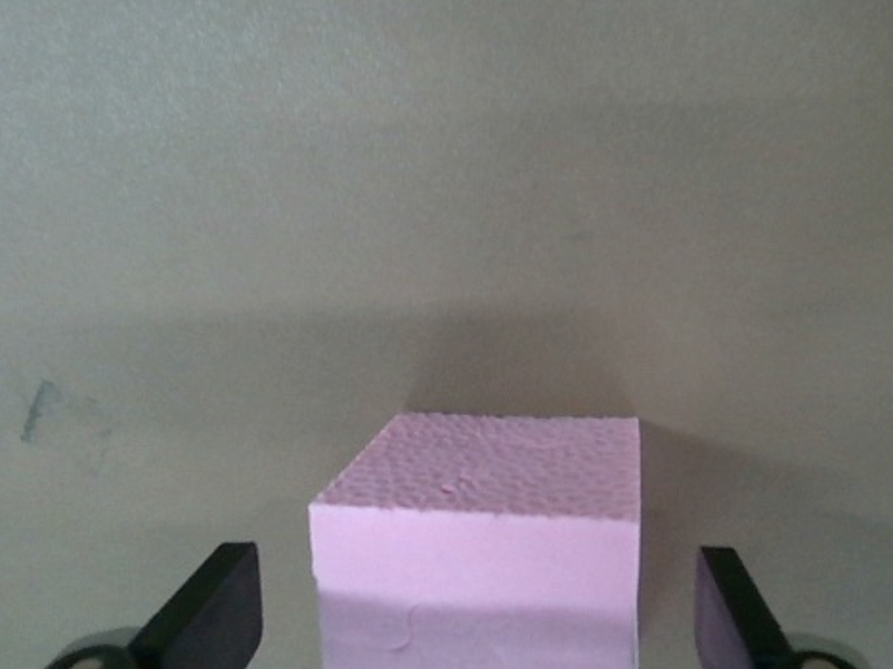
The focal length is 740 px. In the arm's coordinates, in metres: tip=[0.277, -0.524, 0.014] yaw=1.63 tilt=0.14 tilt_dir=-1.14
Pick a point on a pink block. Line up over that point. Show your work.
Pink block: at (479, 599)
Where the gripper would land: (477, 588)
Offset right in the picture: about 0.008 m
Offset up in the picture: about 0.020 m
Picture right, in the arm's axes = (cos(yaw), sin(yaw)) = (cos(1.63), sin(1.63)) = (-0.059, 0.998)
Picture up, in the arm's axes = (-sin(yaw), cos(yaw)) = (-0.998, -0.059)
Move = offset right * picture right + offset up * picture up = 0.008 * (-0.059, 0.998) + 0.020 * (-0.998, -0.059) = (-0.020, 0.007) m
New position = tip + move = (0.277, -0.524) + (-0.020, 0.007) = (0.257, -0.517) m
Length of the move = sqrt((-0.020)^2 + 0.007^2) = 0.021 m
Lined up before moving (within 0.02 m)? 0.021 >= 0.02, so no
